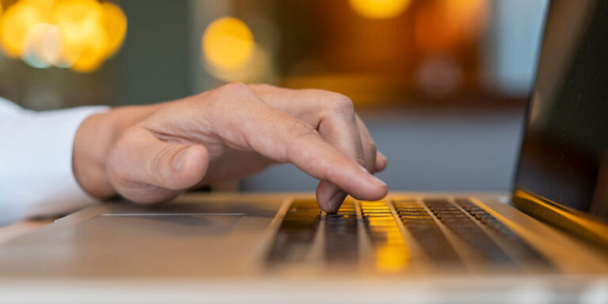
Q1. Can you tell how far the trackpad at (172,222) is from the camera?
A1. 42.6 cm

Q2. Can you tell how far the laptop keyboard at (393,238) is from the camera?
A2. 36.8 cm

